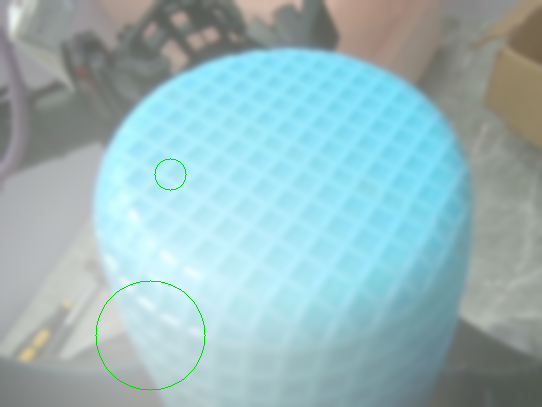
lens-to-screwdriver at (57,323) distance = 0.651 metres
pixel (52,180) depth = 0.716 metres
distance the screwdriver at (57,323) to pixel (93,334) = 0.059 metres
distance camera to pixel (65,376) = 0.034 metres
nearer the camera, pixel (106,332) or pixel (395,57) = Pixel (395,57)
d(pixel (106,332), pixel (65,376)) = 0.639 metres
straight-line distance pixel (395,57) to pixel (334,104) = 0.467 metres
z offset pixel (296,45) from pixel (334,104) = 0.224 metres
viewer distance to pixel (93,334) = 0.630 metres
